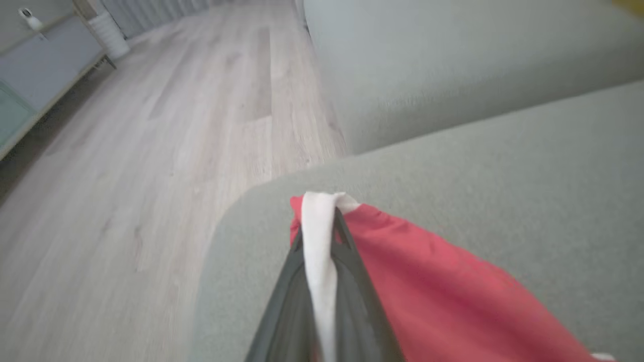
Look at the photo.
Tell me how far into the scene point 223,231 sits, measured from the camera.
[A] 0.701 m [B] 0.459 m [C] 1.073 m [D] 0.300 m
[D] 0.300 m

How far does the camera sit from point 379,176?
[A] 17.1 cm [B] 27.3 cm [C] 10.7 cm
[B] 27.3 cm

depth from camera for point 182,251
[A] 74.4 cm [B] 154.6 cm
[A] 74.4 cm

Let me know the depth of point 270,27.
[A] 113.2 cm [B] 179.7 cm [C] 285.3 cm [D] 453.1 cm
[B] 179.7 cm

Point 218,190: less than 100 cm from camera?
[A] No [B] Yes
[B] Yes

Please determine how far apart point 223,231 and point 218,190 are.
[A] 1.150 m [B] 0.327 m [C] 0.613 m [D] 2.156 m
[C] 0.613 m

